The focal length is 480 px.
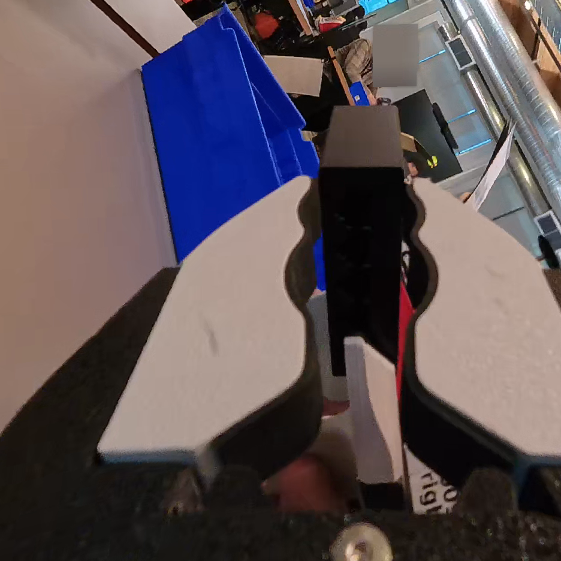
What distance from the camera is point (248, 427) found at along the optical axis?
70 millimetres

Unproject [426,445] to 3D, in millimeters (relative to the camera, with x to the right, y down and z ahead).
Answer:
(23, 25, 75)

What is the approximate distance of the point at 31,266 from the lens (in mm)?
271

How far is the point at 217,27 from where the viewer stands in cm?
43.4

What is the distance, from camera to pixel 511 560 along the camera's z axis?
49mm

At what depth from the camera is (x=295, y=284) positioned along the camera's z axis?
0.309 ft

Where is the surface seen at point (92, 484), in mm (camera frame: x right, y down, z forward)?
(-22, 24, 67)

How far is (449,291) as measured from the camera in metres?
0.084

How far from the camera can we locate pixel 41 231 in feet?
0.937

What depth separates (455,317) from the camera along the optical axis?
7.9 cm

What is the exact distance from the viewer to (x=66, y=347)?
0.273 metres
